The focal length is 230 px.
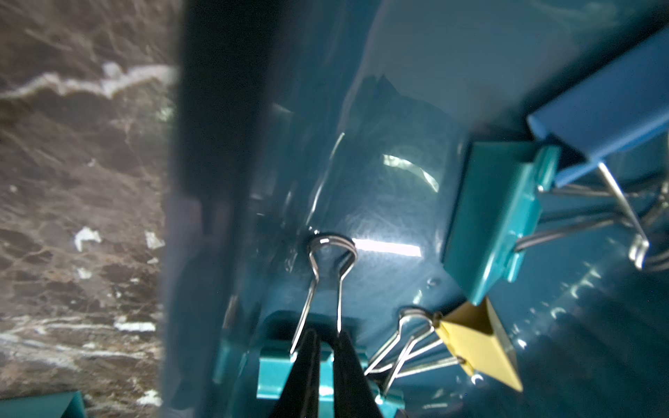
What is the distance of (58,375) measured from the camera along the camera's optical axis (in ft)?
0.427

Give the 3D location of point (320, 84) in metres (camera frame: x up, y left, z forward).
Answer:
(0.034, 0.002, 0.067)

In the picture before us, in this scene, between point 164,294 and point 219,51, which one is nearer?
point 219,51

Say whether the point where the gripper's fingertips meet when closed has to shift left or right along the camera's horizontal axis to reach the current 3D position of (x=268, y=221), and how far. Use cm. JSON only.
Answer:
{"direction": "left", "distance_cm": 2.2}

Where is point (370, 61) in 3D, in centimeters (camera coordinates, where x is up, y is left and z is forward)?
(3.8, -1.2, 6.4)

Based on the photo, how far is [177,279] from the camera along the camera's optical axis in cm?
10.2

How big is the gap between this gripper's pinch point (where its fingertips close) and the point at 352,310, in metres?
0.022

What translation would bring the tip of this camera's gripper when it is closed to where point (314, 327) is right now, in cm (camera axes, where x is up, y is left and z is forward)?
(-0.5, 0.6, 2.1)

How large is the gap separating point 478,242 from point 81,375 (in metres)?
0.212

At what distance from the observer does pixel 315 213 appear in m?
0.088

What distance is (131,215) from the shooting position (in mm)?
85

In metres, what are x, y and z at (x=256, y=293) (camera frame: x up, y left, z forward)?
(-0.036, 0.032, 0.107)

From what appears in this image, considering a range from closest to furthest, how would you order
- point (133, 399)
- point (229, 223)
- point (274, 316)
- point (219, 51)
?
point (219, 51), point (229, 223), point (274, 316), point (133, 399)

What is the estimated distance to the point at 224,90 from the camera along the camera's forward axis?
0.223 ft

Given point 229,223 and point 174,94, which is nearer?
point 174,94

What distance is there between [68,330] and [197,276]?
0.076m

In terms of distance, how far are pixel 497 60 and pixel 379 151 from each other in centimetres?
3.8

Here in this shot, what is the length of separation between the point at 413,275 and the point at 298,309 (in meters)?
0.056

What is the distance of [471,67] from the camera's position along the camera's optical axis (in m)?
0.065

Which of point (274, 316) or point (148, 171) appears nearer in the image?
point (148, 171)

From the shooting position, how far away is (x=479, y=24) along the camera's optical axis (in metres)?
0.060

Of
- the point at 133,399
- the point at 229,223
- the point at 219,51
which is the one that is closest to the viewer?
the point at 219,51

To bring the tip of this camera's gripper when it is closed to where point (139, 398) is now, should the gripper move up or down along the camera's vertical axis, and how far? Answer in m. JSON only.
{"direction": "down", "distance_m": 0.062}

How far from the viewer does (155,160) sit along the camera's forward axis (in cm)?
7.6

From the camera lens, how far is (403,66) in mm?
64

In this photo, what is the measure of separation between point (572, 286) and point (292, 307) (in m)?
0.131

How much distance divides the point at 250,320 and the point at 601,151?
0.138 m
